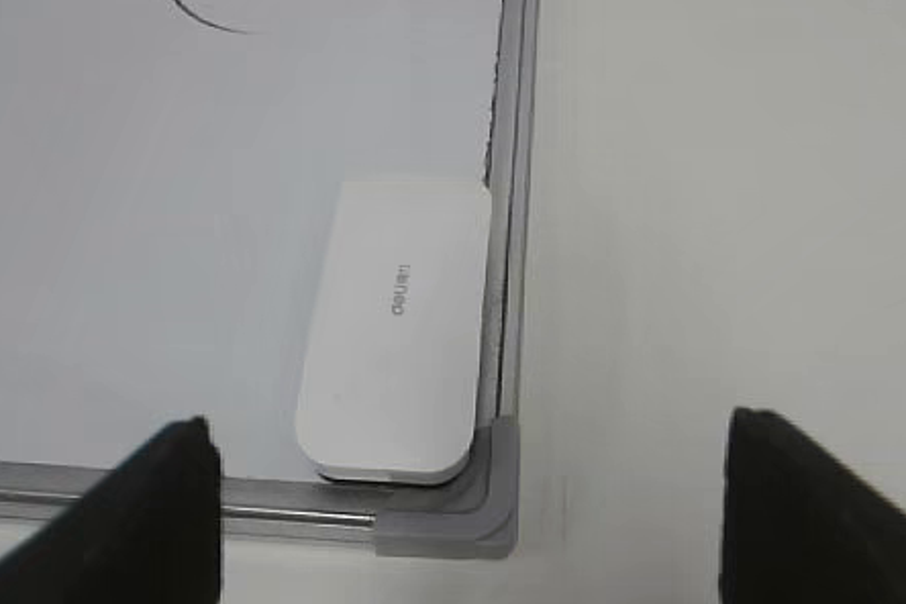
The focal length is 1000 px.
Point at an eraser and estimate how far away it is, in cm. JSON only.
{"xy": [396, 327], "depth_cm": 37.8}
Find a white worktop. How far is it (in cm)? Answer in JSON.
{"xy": [802, 129], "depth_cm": 46.8}
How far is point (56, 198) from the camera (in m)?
0.44
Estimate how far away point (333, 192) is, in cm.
43.6
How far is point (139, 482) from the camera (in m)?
0.10
